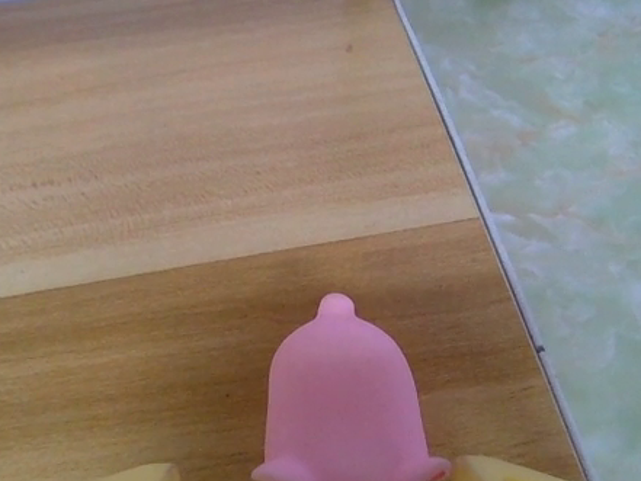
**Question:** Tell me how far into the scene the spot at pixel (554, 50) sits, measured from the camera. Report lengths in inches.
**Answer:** Somewhere near 16.5 inches.

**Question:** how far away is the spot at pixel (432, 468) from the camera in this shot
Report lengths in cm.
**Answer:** Somewhere near 9.0 centimetres.

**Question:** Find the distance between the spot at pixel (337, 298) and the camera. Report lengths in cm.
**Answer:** The depth is 11.3 centimetres.

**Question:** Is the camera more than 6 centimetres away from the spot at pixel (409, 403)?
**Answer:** Yes

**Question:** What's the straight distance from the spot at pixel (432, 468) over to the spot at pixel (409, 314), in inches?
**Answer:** ~1.9 inches

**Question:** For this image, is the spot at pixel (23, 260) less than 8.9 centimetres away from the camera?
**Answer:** No

